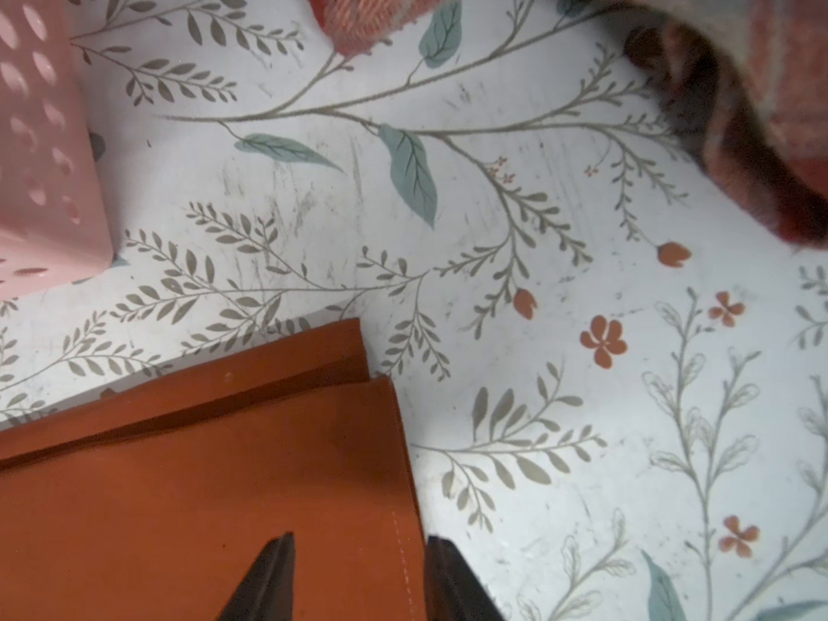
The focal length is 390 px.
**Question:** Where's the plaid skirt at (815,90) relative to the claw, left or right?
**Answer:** Right.

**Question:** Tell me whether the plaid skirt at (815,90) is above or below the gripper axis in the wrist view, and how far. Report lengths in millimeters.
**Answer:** Up 98 millimeters.

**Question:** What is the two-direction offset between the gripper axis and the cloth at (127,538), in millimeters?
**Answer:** Left 90 millimeters and down 38 millimeters.

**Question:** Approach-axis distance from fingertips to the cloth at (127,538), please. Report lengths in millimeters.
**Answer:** 35 millimeters.

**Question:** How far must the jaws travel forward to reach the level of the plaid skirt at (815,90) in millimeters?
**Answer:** 72 millimeters.

